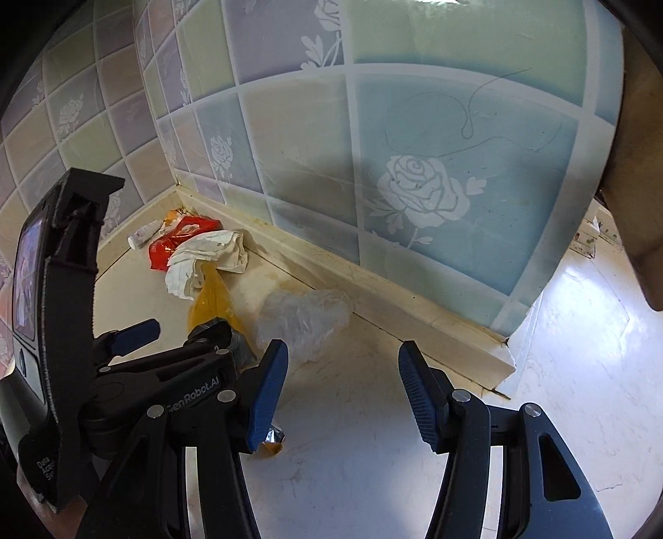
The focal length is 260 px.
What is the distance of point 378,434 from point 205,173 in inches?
11.29

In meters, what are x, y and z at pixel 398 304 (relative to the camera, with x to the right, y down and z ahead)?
(0.034, 0.014, 0.150)

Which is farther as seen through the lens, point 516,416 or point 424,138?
point 424,138

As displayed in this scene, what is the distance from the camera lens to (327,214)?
0.16 meters

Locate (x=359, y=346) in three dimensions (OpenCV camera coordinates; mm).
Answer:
(12, 42, 161)

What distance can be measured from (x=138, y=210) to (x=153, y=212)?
27 millimetres

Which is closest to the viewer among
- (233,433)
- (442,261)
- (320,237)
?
(233,433)

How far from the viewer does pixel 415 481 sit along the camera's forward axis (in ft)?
0.35

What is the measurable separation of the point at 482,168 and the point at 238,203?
0.21m

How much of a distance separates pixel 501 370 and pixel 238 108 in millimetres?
244

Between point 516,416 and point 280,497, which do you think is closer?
point 516,416

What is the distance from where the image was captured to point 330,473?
11.4 centimetres

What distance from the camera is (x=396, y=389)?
0.14 metres

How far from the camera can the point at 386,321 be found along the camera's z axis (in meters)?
0.16

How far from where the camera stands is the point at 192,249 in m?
0.19

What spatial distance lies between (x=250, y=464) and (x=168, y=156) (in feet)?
1.28

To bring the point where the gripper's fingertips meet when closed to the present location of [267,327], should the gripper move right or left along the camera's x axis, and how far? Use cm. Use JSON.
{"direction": "left", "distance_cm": 5.0}

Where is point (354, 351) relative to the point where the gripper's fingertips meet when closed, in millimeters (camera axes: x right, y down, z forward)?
(7, 9, 29)

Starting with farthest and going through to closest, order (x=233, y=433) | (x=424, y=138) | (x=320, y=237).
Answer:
(x=320, y=237) → (x=424, y=138) → (x=233, y=433)

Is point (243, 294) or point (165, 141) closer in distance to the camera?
point (243, 294)

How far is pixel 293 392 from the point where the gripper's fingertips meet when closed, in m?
0.05

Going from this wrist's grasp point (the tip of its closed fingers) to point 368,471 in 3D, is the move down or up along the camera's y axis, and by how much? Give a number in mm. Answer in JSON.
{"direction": "down", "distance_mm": 69}

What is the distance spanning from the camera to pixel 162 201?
308 millimetres

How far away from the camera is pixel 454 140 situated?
3.28 inches

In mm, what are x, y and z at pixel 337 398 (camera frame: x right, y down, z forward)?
(-2, 69, 140)

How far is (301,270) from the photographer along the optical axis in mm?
195

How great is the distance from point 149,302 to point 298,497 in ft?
0.74
